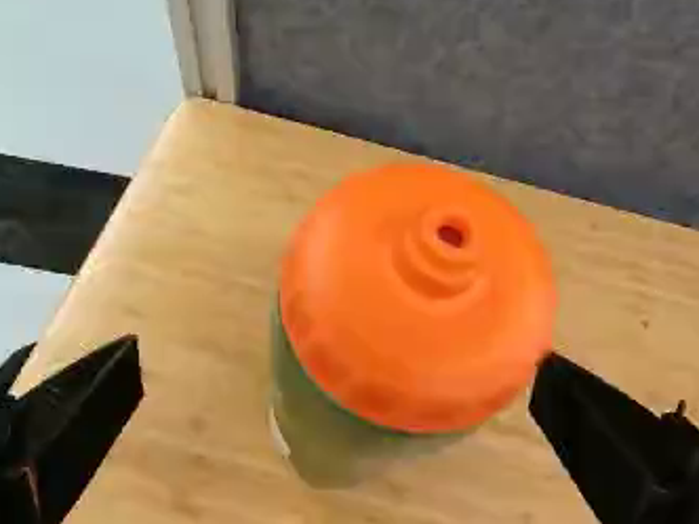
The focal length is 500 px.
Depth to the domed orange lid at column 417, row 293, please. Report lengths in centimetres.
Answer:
About 11.3 centimetres from the camera.
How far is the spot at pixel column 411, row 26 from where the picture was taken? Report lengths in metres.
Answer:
Around 0.331 metres.
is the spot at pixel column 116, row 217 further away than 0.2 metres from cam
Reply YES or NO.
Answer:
YES.
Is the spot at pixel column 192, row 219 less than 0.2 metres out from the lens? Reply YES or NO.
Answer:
NO.
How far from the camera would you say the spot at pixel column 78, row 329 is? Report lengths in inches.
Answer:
It's 12.2 inches away.
